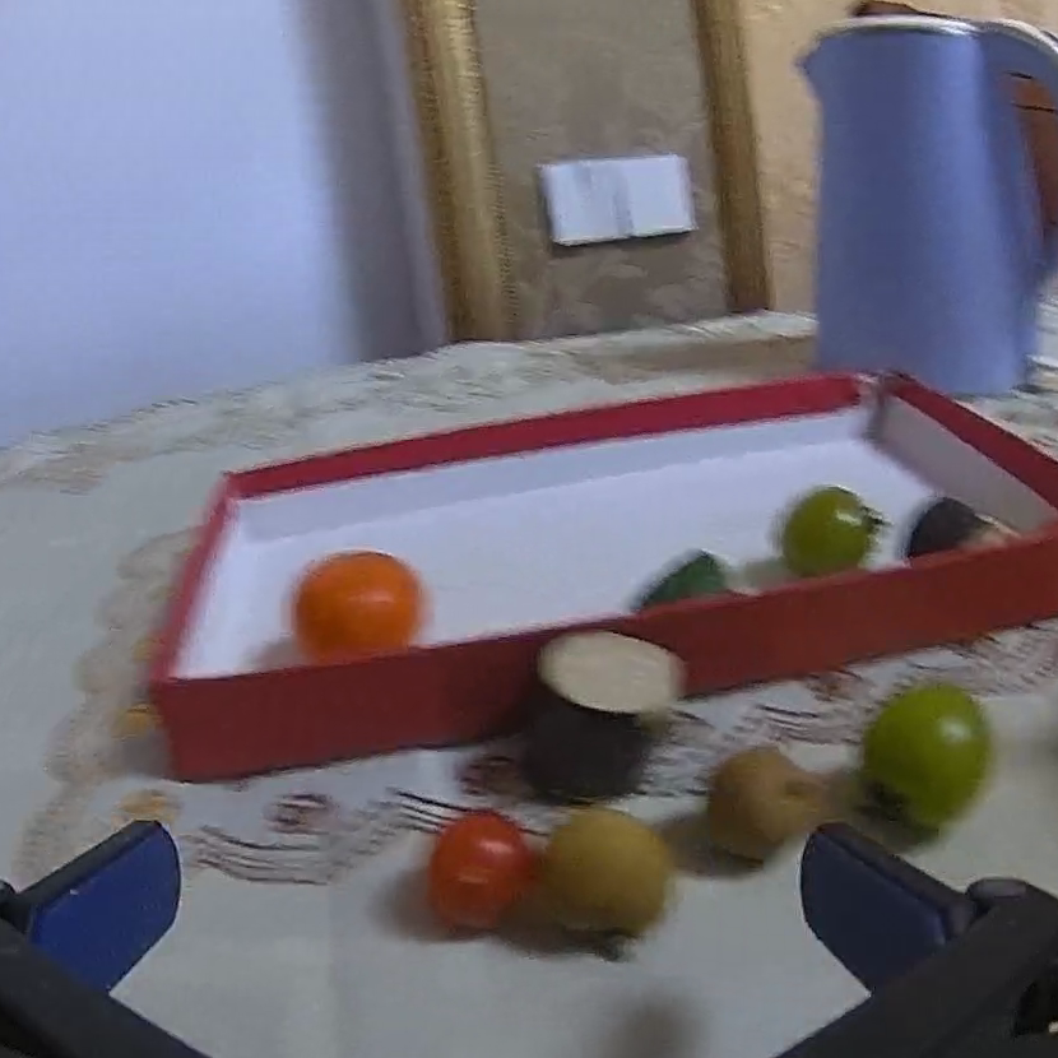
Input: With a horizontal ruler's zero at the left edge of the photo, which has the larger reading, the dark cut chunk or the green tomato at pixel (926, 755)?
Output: The green tomato.
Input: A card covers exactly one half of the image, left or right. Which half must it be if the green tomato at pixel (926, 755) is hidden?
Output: Right.
